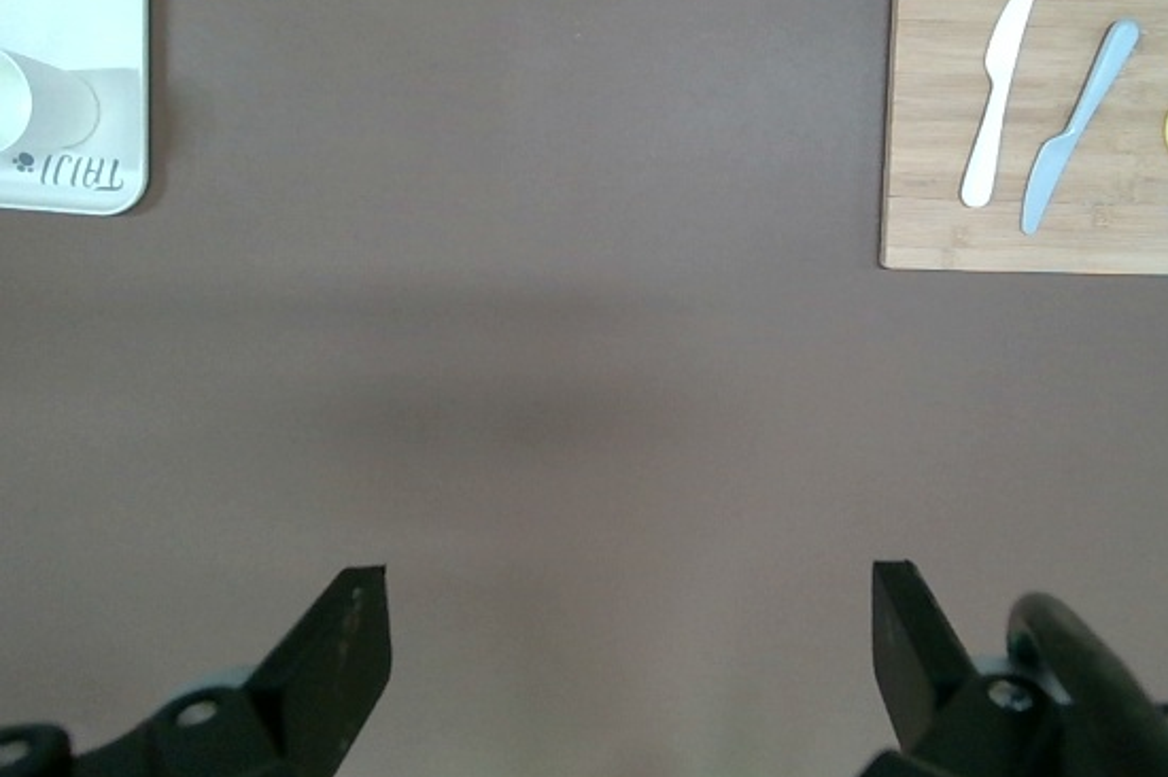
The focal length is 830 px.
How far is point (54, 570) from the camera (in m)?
0.666
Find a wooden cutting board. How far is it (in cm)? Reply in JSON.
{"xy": [1130, 211], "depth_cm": 63.7}
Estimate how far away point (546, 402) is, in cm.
65.5
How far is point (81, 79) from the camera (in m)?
0.612
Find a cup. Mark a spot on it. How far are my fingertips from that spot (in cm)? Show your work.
Where the fingertips would meet: at (630, 576), depth ~ 16.4 cm
Cup: at (49, 105), depth ~ 56.2 cm
Forward = object depth - fingertip depth = 56.2 - 16.4 = 39.8 cm
Right of the fingertips ~ -42.8 cm
Down from the fingertips ~ -17.9 cm
Straight-line distance = sqrt(forward**2 + right**2 + down**2) = sqrt(39.8**2 + (-42.8)**2 + (-17.9)**2) = 61.1 cm
